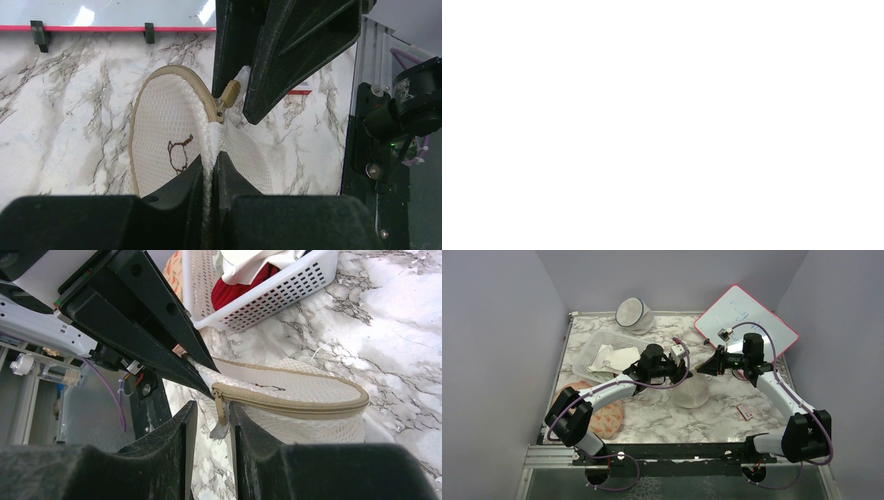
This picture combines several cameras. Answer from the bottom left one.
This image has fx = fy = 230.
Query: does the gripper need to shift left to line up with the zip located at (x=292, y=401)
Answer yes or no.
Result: no
